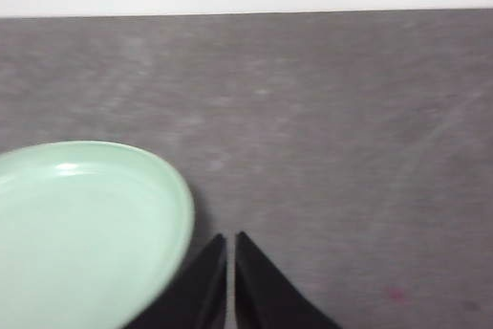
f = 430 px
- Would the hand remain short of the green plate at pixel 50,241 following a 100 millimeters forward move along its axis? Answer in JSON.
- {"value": true}
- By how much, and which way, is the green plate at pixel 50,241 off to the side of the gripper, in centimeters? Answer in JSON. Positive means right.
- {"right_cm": -12}
